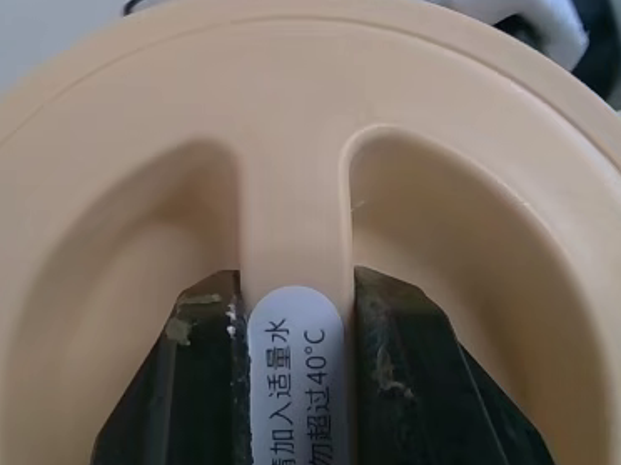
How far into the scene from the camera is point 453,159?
10.4 centimetres

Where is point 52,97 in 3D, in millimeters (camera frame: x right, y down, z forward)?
(-40, -21, 99)

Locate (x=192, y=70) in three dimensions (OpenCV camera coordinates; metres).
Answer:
(-0.018, -0.025, 0.102)

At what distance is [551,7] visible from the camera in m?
0.150

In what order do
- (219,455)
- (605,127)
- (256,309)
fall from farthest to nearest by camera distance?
(605,127)
(256,309)
(219,455)

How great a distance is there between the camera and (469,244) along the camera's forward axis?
0.112m

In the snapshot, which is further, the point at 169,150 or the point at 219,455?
the point at 169,150

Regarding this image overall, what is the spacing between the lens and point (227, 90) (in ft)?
0.330

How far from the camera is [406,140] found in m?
0.104

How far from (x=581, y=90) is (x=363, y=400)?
6.5cm

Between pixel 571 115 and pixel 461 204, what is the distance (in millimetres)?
23

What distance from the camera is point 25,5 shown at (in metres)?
0.331

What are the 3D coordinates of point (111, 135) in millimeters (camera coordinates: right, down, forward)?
(-30, -15, 98)

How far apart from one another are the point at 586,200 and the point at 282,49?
0.171ft

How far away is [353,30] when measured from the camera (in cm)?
10.7

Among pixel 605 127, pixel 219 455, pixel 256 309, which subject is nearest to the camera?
pixel 219 455

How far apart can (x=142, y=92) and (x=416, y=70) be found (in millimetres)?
43

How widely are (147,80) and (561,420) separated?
8.1 cm

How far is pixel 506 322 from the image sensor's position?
112 mm

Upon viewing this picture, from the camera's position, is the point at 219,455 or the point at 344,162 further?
the point at 344,162

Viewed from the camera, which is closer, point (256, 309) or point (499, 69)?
point (256, 309)

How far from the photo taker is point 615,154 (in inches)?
4.27

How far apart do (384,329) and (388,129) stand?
3.5 cm
